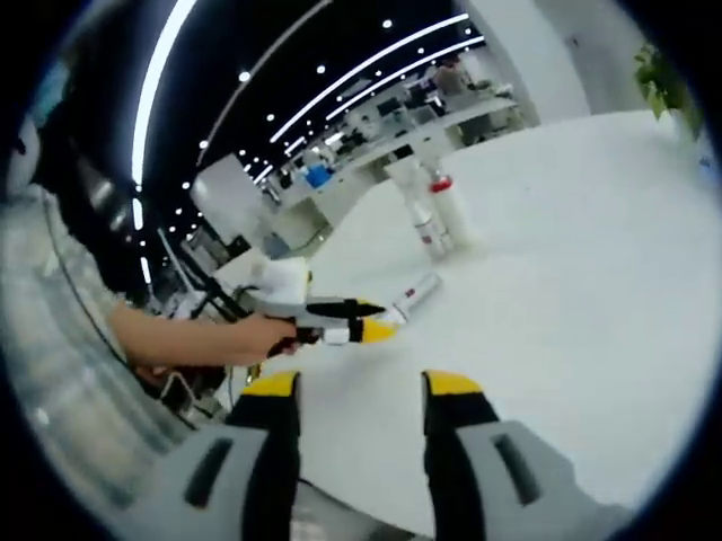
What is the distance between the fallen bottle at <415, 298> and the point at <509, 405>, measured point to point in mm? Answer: 205
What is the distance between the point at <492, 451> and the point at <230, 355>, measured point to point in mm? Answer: 313
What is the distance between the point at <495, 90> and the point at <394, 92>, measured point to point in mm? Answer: 2361
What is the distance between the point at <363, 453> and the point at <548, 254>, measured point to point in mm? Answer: 359
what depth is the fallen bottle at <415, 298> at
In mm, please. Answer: 340
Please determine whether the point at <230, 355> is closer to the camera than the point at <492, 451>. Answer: no
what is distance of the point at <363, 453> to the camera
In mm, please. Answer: 208
